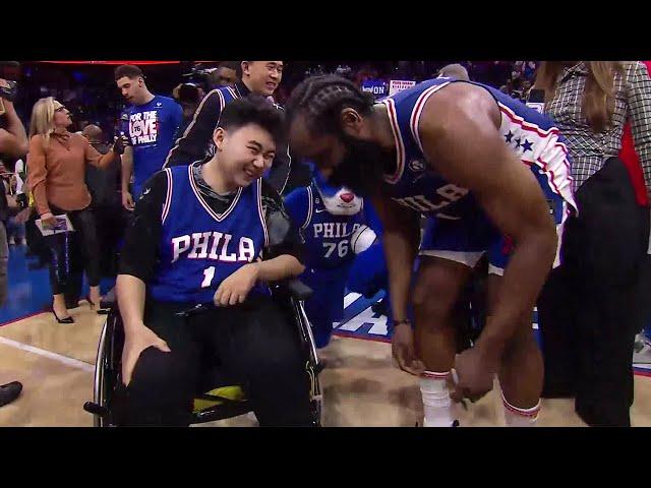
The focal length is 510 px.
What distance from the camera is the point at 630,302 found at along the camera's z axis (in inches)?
56.2

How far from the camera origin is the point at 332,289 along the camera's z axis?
1.89 metres

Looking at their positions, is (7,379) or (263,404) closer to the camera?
(263,404)

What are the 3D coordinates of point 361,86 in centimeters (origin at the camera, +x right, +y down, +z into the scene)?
(8, -36, 117)

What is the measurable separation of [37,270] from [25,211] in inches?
19.0

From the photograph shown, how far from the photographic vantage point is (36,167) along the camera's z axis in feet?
5.99

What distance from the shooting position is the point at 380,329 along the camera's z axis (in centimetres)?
220

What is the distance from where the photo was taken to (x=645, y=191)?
4.51ft

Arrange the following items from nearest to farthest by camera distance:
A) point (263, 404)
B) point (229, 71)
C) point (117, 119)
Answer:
point (263, 404), point (229, 71), point (117, 119)

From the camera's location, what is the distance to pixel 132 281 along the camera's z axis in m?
1.19

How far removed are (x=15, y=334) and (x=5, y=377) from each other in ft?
1.32

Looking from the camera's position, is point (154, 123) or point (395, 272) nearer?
point (395, 272)

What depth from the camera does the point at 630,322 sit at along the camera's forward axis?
4.73 feet

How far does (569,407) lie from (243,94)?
139 cm

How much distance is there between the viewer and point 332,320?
200cm

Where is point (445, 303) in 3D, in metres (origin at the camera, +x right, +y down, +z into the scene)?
(0.29, 0.15, 1.26)

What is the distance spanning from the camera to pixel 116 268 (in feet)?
4.42

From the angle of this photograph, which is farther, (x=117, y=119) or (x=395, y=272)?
(x=117, y=119)

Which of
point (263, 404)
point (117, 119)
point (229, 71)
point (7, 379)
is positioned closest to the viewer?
point (263, 404)

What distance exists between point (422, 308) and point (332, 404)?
614 millimetres

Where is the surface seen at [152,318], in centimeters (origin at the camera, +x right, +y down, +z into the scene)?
(-41, 18, 121)

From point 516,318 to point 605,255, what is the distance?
585 millimetres

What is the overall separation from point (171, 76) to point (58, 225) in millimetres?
1029
